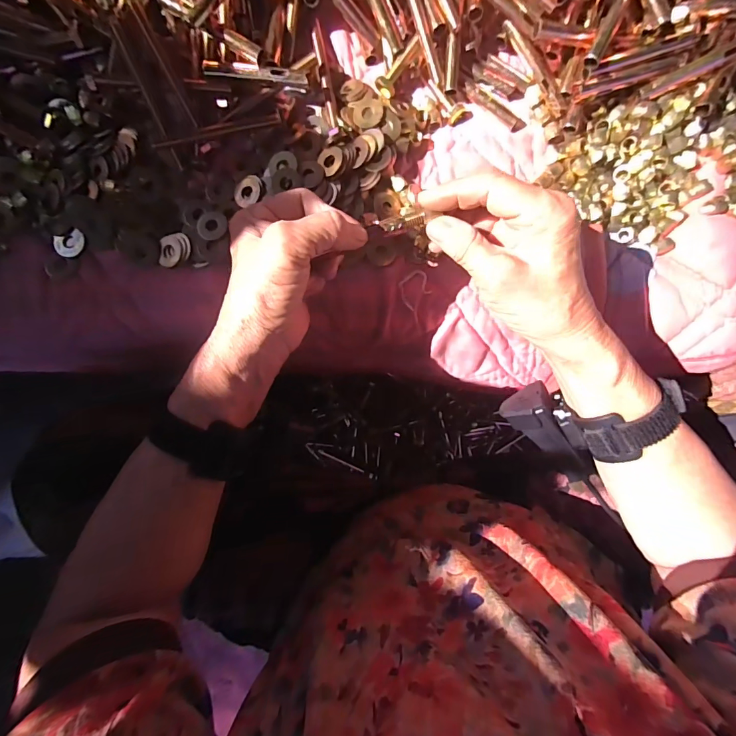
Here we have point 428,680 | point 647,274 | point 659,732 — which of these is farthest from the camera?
point 647,274

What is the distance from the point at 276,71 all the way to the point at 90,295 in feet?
0.755

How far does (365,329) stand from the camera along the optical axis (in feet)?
1.079

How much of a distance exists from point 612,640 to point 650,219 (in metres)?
0.325

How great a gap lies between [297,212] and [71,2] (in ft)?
0.843

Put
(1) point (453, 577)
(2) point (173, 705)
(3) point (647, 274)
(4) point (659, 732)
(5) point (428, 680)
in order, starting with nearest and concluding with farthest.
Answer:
(4) point (659, 732) < (2) point (173, 705) < (5) point (428, 680) < (1) point (453, 577) < (3) point (647, 274)

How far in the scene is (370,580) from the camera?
0.316 meters

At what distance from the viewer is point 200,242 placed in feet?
1.023

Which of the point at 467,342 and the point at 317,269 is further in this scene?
the point at 467,342

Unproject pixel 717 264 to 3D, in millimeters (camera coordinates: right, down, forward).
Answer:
(286, -85, 315)

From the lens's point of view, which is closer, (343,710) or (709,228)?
(343,710)

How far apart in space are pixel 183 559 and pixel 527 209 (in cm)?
30.0

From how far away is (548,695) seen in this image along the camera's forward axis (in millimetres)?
203

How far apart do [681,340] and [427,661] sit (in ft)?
1.060

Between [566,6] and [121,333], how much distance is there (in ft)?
1.429

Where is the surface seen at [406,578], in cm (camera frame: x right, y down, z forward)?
(3.1, 17.2, 31.3)

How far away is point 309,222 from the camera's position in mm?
213

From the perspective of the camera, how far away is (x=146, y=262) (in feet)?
1.014

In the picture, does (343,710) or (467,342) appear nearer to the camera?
(343,710)

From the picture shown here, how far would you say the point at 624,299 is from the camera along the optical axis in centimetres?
32.5

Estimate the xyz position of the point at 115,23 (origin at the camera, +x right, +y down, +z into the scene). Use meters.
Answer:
(-0.181, -0.247, 0.276)

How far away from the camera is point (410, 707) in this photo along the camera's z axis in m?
0.210

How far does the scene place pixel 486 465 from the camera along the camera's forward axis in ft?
1.422
